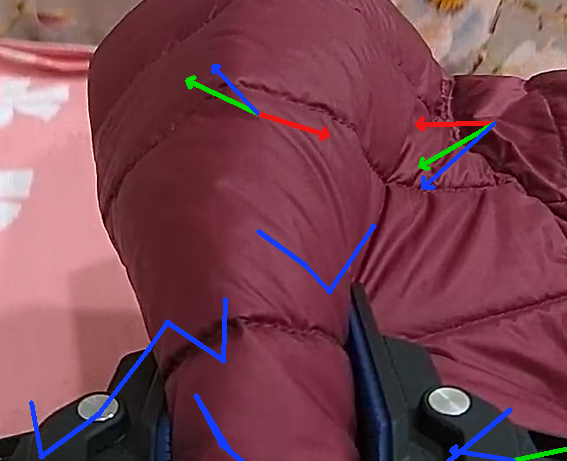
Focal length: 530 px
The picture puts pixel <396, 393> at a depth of 0.086 m.
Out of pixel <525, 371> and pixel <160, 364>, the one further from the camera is pixel <525, 371>.
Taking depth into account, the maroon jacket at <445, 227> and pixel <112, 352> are 0.237 m apart.
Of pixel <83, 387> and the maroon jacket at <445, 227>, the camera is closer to the maroon jacket at <445, 227>.
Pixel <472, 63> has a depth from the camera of 0.684 m.
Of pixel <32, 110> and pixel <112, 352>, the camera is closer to pixel <112, 352>.
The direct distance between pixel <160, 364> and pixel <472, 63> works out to 0.703 m.
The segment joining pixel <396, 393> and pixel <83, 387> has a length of 0.257 m.
